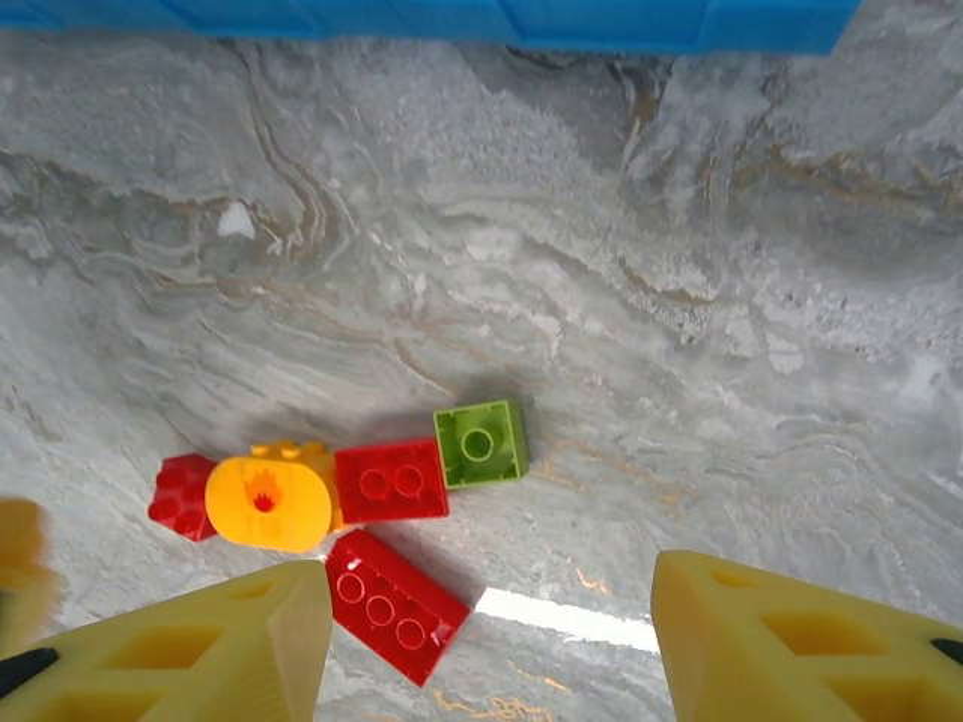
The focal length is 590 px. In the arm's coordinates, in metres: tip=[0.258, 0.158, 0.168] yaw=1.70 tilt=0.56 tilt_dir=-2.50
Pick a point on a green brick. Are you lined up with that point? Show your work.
Green brick: pixel (482, 441)
Going straight down, the gripper lands at: (598, 460)
Offset right in the picture ≈ -0.044 m
Offset up in the picture ≈ 0.010 m
Picture right, in the arm's axes = (cos(yaw), sin(yaw)) = (cos(1.70), sin(1.70)) = (-0.129, 0.992)
Picture up, in the arm's axes = (-sin(yaw), cos(yaw)) = (-0.992, -0.129)
Move = offset right × picture right + offset up × picture up = -0.044 × (-0.129, 0.992) + 0.010 × (-0.992, -0.129) = (-0.004, -0.045) m
Target = tip + move = (0.258, 0.158) + (-0.004, -0.045) = (0.254, 0.113) m
Distance to move = √((-0.004)² + (-0.045)²) = 0.045 m
Lined up (within 0.02 m)? 0.045 ≥ 0.02, so no
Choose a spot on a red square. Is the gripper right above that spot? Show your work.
Red square: pixel (391, 479)
Going straight down, the gripper lands at: (598, 460)
Offset right in the picture ≈ -0.083 m
Offset up in the picture ≈ -0.006 m
Picture right, in the arm's axes = (cos(yaw), sin(yaw)) = (cos(1.70), sin(1.70)) = (-0.129, 0.992)
Picture up, in the arm's axes = (-sin(yaw), cos(yaw)) = (-0.992, -0.129)
Move = offset right × picture right + offset up × picture up = -0.083 × (-0.129, 0.992) + (-0.006) × (-0.992, -0.129) = (0.017, -0.082) m
Target = tip + move = (0.258, 0.158) + (0.017, -0.082) = (0.275, 0.076) m
Distance to move = √(0.017² + (-0.082)²) = 0.084 m
Lined up (within 0.02 m)? 0.084 ≥ 0.02, so no
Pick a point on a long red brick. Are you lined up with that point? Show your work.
Long red brick: pixel (394, 605)
Going straight down, the gripper lands at: (598, 460)
Offset right in the picture ≈ -0.082 m
Offset up in the picture ≈ -0.059 m
Picture right, in the arm's axes = (cos(yaw), sin(yaw)) = (cos(1.70), sin(1.70)) = (-0.129, 0.992)
Picture up, in the arm's axes = (-sin(yaw), cos(yaw)) = (-0.992, -0.129)
Move = offset right × picture right + offset up × picture up = -0.082 × (-0.129, 0.992) + (-0.059) × (-0.992, -0.129) = (0.069, -0.074) m
Target = tip + move = (0.258, 0.158) + (0.069, -0.074) = (0.327, 0.084) m
Distance to move = √(0.069² + (-0.074)²) = 0.101 m
Lined up (within 0.02 m)? 0.101 ≥ 0.02, so no
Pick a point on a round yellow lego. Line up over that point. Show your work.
Round yellow lego: pixel (268, 503)
Going straight down, the gripper lands at: (598, 460)
Offset right in the picture ≈ -0.135 m
Offset up in the picture ≈ -0.017 m
Picture right, in the arm's axes = (cos(yaw), sin(yaw)) = (cos(1.70), sin(1.70)) = (-0.129, 0.992)
Picture up, in the arm's axes = (-sin(yaw), cos(yaw)) = (-0.992, -0.129)
Move = offset right × picture right + offset up × picture up = -0.135 × (-0.129, 0.992) + (-0.017) × (-0.992, -0.129) = (0.034, -0.132) m
Target = tip + move = (0.258, 0.158) + (0.034, -0.132) = (0.292, 0.026) m
Distance to move = √(0.034² + (-0.132)²) = 0.136 m
Already lined up (within 0.02 m)? 0.136 ≥ 0.02, so no
